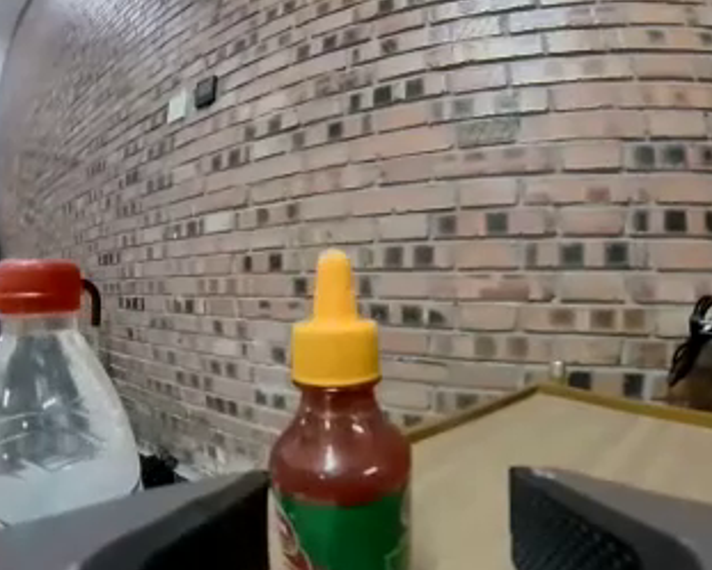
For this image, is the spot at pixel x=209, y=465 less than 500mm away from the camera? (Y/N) N
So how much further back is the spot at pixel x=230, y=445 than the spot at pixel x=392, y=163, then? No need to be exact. 294mm
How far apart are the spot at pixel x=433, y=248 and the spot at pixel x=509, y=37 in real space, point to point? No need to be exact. 458mm
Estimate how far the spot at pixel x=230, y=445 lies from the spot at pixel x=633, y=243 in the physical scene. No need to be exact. 1160mm
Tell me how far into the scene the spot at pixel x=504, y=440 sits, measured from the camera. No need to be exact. 310mm
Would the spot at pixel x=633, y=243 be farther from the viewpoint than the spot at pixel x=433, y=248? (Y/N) N
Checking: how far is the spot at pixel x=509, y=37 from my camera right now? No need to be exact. 572mm
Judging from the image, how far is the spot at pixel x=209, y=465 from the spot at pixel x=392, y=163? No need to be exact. 1104mm
